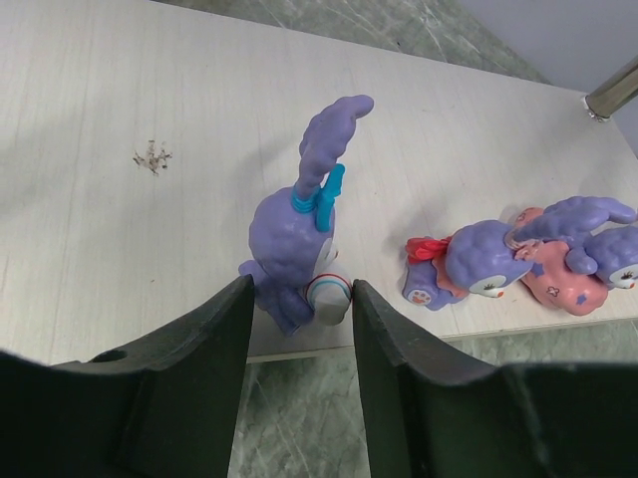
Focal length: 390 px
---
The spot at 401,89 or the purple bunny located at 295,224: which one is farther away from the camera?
the spot at 401,89
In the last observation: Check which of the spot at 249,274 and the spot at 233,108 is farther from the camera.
the spot at 233,108
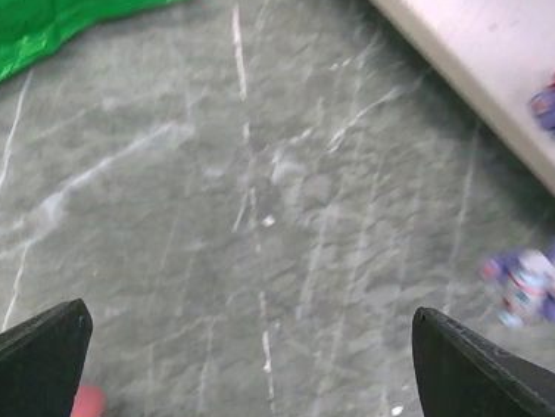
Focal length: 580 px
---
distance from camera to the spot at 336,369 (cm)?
34.1 cm
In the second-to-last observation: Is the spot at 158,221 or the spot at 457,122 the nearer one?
the spot at 158,221
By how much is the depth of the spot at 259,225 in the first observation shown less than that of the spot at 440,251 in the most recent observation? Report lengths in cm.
27.1 cm
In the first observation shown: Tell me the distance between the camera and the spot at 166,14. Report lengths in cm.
21.5 cm
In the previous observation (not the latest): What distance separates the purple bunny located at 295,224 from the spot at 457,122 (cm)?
18.9 cm
